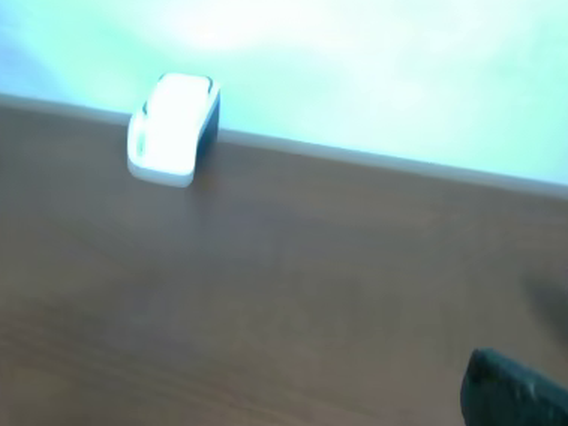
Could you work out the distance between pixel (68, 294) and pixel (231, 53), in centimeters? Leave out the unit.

39.0

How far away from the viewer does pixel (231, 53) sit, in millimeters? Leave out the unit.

648

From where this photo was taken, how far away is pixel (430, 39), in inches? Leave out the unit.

23.3

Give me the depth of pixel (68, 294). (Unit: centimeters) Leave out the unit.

41.7

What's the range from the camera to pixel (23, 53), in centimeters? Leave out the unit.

71.0

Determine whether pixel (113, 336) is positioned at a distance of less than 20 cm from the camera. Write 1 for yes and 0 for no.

0

